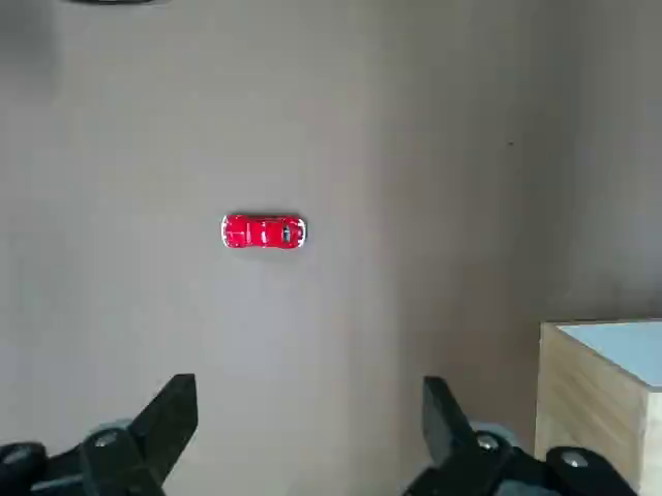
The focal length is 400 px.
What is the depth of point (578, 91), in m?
0.540
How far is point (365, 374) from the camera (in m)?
0.610
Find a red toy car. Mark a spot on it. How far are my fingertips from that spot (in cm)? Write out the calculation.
Where the fingertips would meet: at (311, 383), depth ≈ 15.6 cm
Red toy car: at (242, 231), depth ≈ 55.5 cm
Ahead = object depth − fingertip depth = 55.5 − 15.6 = 39.9 cm
Right of the fingertips ≈ -11.6 cm
Down from the fingertips ≈ -8.1 cm
Distance = √(ahead² + right² + down²) = √(39.9² + (-11.6)² + (-8.1)²) = 42.3 cm
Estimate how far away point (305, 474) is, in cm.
63.8
